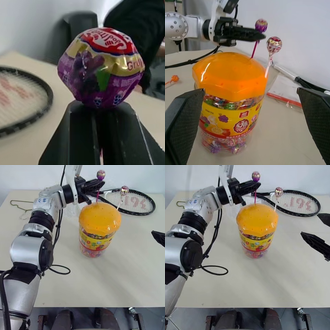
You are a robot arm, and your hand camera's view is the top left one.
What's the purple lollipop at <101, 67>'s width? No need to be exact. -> 26 millimetres
